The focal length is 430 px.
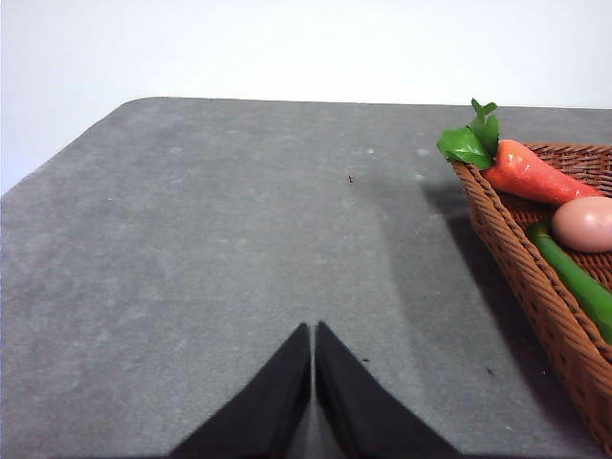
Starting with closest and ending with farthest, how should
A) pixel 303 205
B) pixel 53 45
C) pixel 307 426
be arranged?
pixel 307 426 → pixel 303 205 → pixel 53 45

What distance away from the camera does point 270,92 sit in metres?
0.722

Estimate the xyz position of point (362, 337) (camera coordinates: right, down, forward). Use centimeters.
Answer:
(3.3, 7.0, 28.5)

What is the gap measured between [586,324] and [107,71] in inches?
28.86

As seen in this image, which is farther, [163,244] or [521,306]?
[163,244]

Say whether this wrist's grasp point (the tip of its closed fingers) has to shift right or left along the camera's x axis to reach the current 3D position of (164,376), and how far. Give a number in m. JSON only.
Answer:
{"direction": "left", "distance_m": 0.088}

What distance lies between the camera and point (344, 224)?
40.4 centimetres

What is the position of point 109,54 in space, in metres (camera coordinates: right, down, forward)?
(-0.318, -0.276, 0.683)

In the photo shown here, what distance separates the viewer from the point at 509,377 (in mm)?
261

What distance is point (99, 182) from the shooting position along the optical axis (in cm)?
46.4

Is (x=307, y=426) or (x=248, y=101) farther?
(x=248, y=101)

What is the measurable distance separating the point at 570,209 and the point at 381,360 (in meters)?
0.198

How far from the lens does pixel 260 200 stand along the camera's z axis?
438 mm

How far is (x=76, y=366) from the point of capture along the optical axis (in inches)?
10.27

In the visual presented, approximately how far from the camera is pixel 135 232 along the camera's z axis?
0.384 m

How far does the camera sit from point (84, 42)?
673 mm

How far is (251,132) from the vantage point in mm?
601

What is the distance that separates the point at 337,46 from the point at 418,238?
424 millimetres

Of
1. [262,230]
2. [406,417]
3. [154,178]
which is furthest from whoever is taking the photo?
[154,178]

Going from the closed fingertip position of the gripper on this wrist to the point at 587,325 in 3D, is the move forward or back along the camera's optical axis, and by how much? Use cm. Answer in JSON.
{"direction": "forward", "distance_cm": 8.5}

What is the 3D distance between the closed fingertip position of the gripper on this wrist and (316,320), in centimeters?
17.8

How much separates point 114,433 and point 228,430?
0.191 m

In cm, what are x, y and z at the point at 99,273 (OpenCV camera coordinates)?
(-16.3, 3.4, 33.5)

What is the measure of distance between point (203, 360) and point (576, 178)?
0.368 meters

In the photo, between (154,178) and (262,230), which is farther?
(154,178)

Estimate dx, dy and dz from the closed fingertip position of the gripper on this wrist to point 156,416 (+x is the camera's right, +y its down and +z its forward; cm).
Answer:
(-8.5, 7.1, 11.2)

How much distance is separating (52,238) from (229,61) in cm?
43.2
